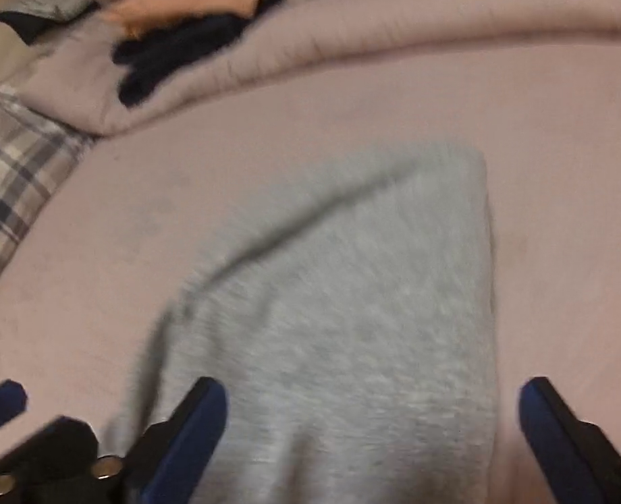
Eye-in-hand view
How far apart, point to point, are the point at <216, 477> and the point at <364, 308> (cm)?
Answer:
Around 13.8 centimetres.
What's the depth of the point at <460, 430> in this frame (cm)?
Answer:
18.0 centimetres or so.
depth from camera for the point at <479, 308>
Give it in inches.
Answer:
I'd estimate 8.8 inches.
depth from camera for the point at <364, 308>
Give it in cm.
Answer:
25.2 centimetres.
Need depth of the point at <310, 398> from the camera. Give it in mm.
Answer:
Close to 227 millimetres.
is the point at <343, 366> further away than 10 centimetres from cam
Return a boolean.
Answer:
true
